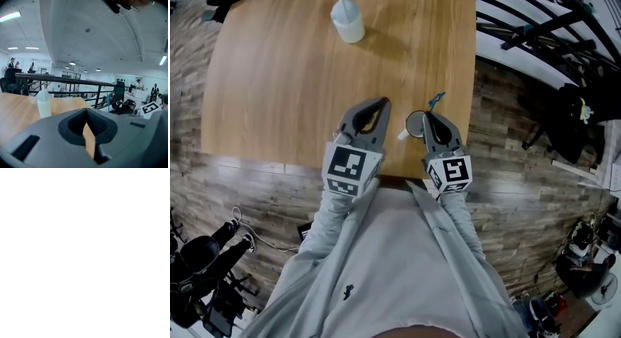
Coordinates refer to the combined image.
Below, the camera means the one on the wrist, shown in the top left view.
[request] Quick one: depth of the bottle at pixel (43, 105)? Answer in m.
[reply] Roughly 0.24 metres.
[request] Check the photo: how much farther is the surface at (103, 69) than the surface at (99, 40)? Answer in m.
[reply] The surface at (103, 69) sits 3.40 metres further back.
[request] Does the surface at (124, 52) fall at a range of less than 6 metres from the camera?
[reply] Yep.
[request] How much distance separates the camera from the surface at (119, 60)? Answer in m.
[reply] 4.17 metres.
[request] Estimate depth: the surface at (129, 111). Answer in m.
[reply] 0.84 metres from the camera.
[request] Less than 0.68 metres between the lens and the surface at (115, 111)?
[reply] Nope.
